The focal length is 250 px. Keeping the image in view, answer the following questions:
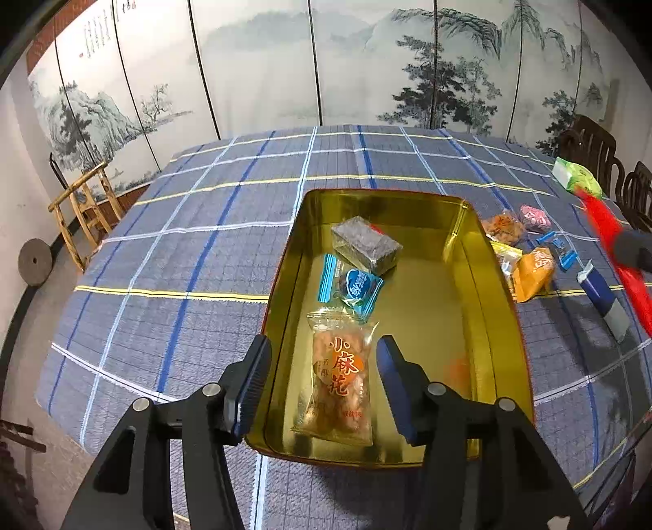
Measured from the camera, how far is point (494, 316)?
0.172m

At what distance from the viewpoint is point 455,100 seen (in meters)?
0.795

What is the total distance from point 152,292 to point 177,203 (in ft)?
0.651

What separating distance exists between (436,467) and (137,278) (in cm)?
34.8

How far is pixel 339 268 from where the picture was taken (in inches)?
8.28

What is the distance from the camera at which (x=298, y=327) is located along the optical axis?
0.205m

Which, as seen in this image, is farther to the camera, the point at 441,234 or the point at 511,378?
the point at 441,234

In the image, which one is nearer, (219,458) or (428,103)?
(219,458)

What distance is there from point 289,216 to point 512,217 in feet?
0.969

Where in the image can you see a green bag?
[576, 177]

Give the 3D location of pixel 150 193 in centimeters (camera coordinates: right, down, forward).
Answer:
(-37.1, -18.0, 42.1)

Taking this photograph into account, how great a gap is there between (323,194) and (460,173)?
0.900 ft

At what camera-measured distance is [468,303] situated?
0.205m

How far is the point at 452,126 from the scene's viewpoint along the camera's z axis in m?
0.903

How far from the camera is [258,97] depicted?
0.861 m

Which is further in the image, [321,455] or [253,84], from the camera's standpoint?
[253,84]

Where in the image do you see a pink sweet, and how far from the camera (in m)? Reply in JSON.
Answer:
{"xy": [534, 216], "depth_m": 0.249}

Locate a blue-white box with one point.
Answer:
[603,298]

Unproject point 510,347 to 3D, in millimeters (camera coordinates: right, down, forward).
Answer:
(135, 51, 140)

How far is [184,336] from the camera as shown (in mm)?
205

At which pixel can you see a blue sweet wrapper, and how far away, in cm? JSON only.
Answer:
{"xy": [352, 285], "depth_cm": 19.8}

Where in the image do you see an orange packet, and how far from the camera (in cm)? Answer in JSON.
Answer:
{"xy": [531, 273], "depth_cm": 19.4}

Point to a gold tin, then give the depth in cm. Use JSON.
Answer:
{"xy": [498, 326], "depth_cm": 16.3}
